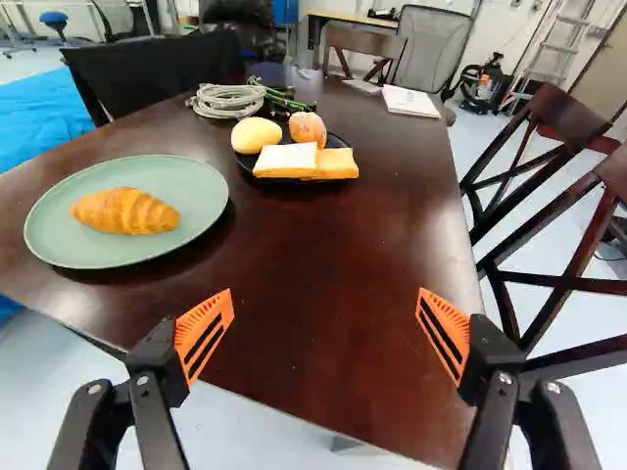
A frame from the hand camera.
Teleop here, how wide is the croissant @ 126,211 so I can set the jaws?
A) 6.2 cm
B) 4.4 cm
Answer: A
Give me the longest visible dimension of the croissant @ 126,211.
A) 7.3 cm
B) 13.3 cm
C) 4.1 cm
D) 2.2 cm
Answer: B
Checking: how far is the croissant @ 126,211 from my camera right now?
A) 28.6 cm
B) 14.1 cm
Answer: A
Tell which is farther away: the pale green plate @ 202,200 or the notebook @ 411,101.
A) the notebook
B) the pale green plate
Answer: A
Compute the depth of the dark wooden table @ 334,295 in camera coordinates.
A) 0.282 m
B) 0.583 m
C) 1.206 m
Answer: A
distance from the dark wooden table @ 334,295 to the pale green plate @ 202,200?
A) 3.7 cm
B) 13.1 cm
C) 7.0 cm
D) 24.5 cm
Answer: D
